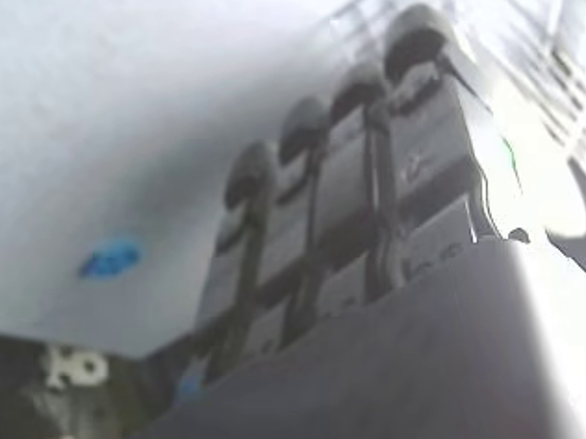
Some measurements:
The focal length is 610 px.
The actual distance between point (99,110) and point (63,241) is close to 147 millimeters.
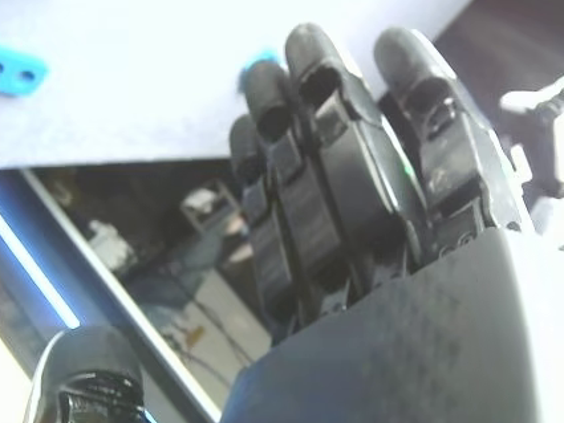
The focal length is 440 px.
The actual distance between point (20,17) and point (490,53) is close to 843 millimeters.
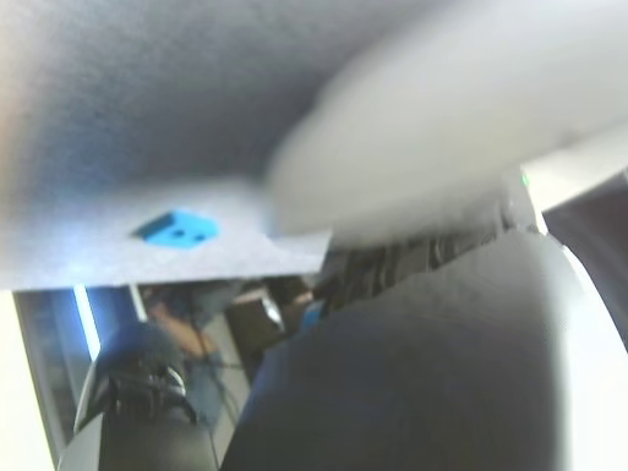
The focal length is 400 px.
The actual distance between point (174,44) and point (44,346) is close to 425 millimeters.
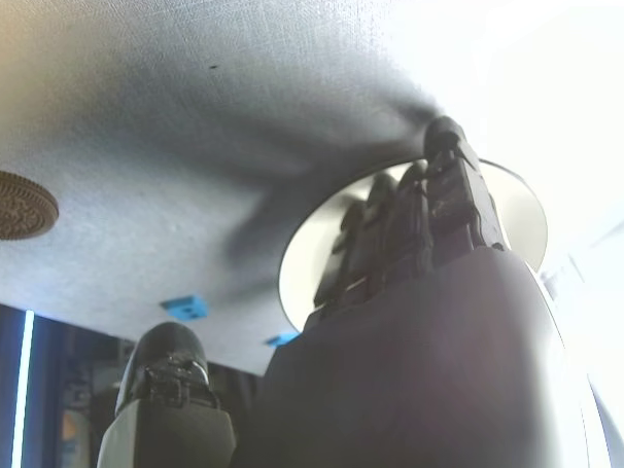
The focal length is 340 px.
The actual distance between point (72,48) and point (346,36) is close to 85 millimeters.
